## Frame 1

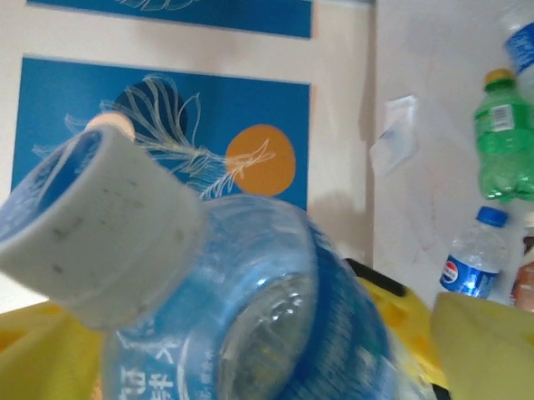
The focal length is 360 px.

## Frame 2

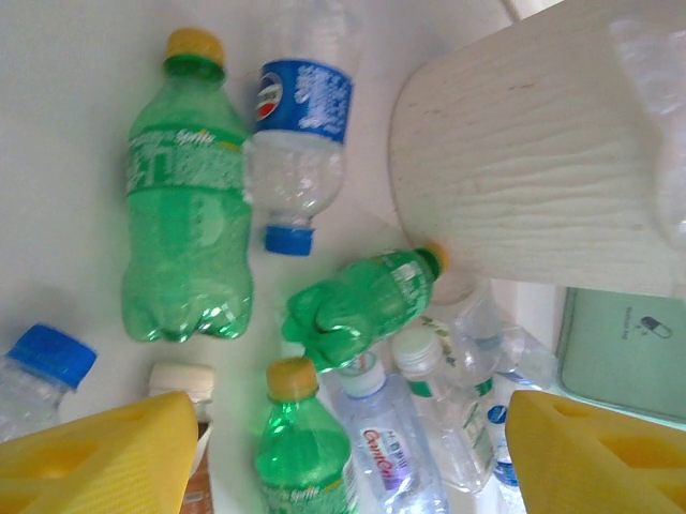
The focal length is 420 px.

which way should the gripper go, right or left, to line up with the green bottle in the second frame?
left
